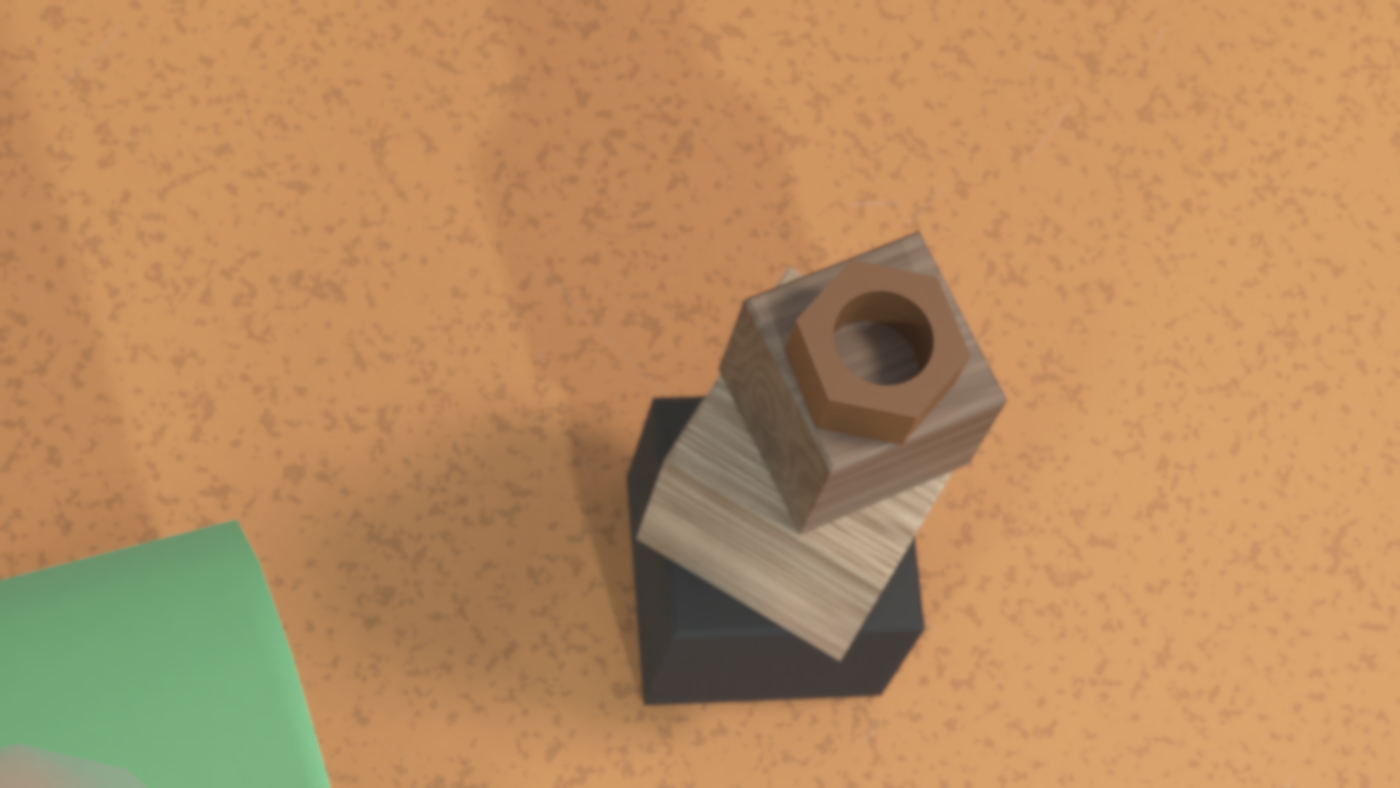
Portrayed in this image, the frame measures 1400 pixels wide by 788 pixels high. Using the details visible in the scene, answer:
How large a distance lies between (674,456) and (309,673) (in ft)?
0.37

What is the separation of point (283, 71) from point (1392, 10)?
248mm

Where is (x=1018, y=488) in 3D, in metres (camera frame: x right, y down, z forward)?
(0.066, 0.020, 0.709)

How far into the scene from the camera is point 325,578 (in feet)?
2.24

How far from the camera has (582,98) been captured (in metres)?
0.73

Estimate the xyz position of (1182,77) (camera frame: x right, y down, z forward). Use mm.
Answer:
(106, -70, 749)

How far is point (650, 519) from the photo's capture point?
629 mm

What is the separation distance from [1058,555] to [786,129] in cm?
11.0

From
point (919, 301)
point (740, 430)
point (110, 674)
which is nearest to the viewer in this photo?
point (110, 674)

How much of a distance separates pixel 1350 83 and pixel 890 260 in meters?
0.21

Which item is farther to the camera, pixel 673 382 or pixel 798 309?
pixel 673 382

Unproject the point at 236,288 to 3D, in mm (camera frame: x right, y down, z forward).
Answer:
(-96, -22, 702)

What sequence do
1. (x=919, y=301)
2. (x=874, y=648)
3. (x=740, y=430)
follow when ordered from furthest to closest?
1. (x=874, y=648)
2. (x=740, y=430)
3. (x=919, y=301)

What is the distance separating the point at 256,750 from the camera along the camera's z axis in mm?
493

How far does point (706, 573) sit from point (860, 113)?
0.460 ft

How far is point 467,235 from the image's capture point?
71.3 cm

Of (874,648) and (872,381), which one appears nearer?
(872,381)

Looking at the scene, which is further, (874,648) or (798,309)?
(874,648)

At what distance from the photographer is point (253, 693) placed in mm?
496

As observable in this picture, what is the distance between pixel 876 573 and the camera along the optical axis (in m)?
0.60

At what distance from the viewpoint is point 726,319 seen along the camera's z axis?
714 mm

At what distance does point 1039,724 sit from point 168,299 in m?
0.20

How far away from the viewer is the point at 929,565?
0.70 m
